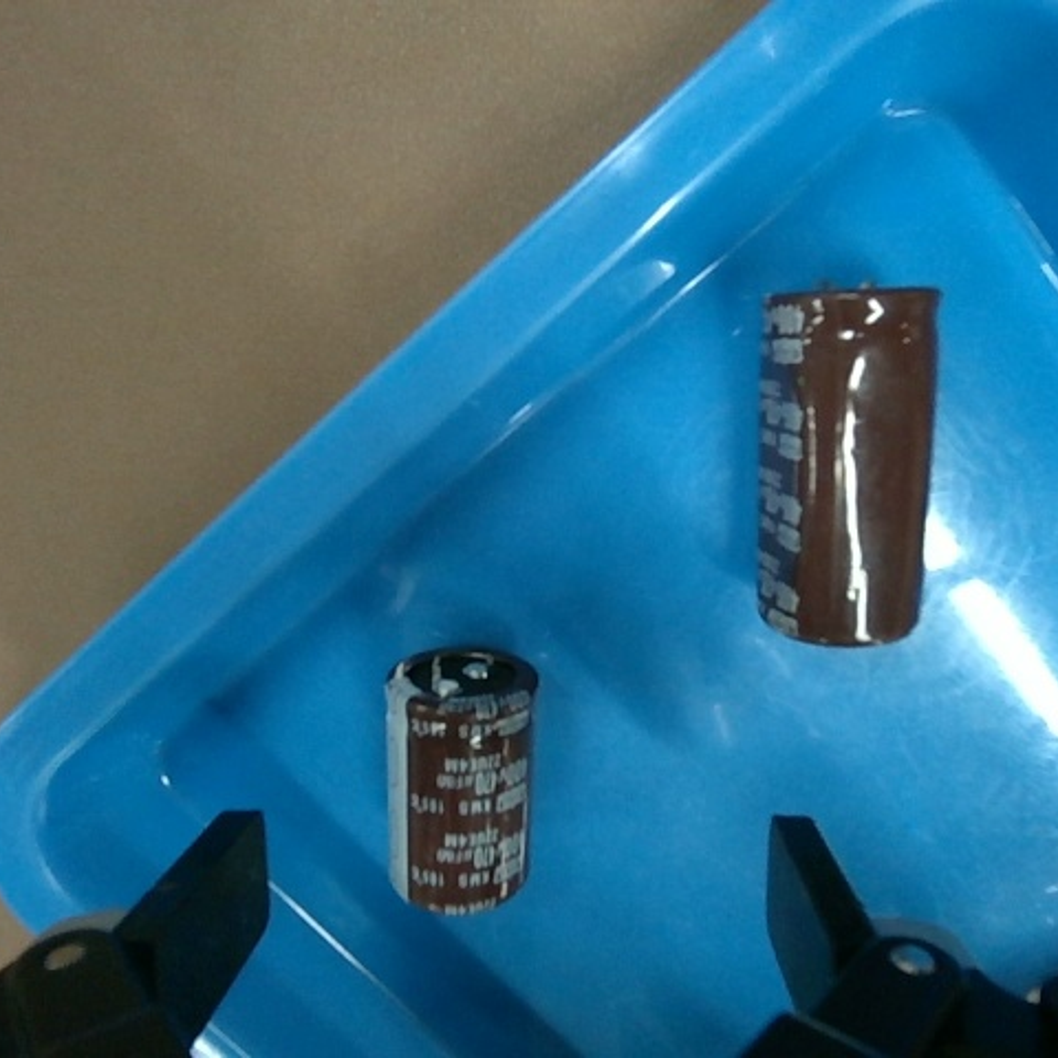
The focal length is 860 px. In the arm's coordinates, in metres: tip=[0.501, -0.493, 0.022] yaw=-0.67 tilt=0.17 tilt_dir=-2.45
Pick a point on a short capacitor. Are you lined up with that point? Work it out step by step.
Short capacitor: at (463, 774)
Where the gripper would land: (518, 854)
Error right in the image ≈ -0.010 m
Error up in the image ≈ 0.020 m
Image right, in the arm's axes = (cos(yaw), sin(yaw)) = (cos(-0.67), sin(-0.67)) = (0.784, -0.621)
Image up, in the arm's axes = (-sin(yaw), cos(yaw)) = (0.621, 0.784)
Move = error right × image right + error up × image up = -0.010 × (0.784, -0.621) + 0.020 × (0.621, 0.784) = (0.005, 0.022) m
Target = tip + move = (0.501, -0.493) + (0.005, 0.022) = (0.506, -0.471) m
Distance to move = √(0.005² + 0.022²) = 0.023 m
Lined up (within 0.02 m)? 0.023 ≥ 0.02, so no
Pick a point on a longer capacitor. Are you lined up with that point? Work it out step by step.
Longer capacitor: at (849, 463)
Where the gripper would land: (518, 854)
Error right in the image ≈ 0.056 m
Error up in the image ≈ 0.078 m
Image right, in the arm's axes = (cos(yaw), sin(yaw)) = (cos(-0.67), sin(-0.67)) = (0.784, -0.621)
Image up, in the arm's axes = (-sin(yaw), cos(yaw)) = (0.621, 0.784)
Move = error right × image right + error up × image up = 0.056 × (0.784, -0.621) + 0.078 × (0.621, 0.784) = (0.092, 0.026) m
Target = tip + move = (0.501, -0.493) + (0.092, 0.026) = (0.593, -0.467) m
Distance to move = √(0.092² + 0.026²) = 0.096 m
Lined up (within 0.02 m)? 0.096 ≥ 0.02, so no
